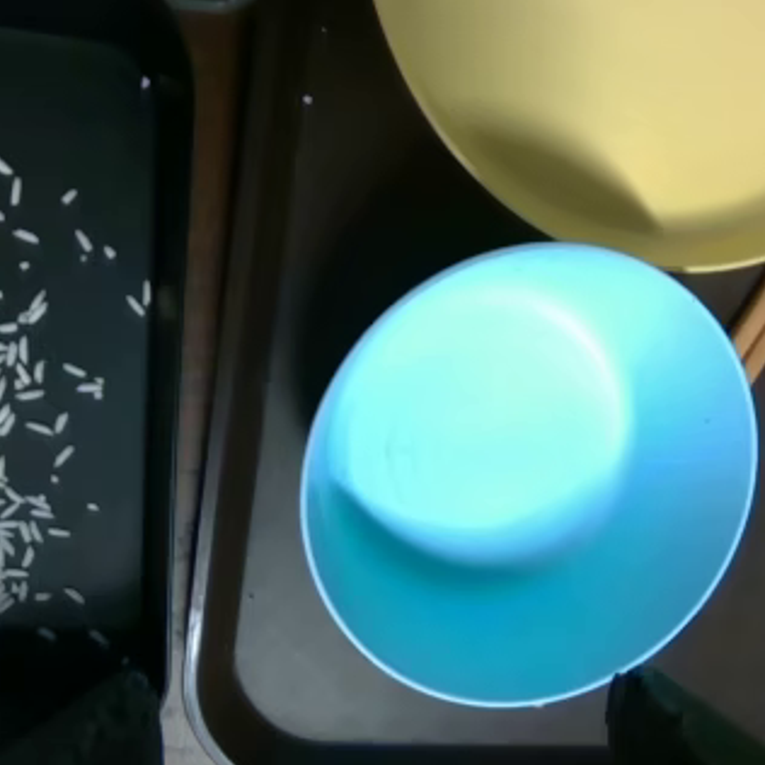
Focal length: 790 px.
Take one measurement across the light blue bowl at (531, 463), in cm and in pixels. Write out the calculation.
Actual size ≈ 12.0 cm
Opposite edges: (358, 646), (698, 305)
Apparent size = √((698 − 358)² + (646 − 305)²) = 482 px
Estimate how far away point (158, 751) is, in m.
0.099
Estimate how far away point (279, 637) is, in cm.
24.3
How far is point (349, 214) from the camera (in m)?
0.215
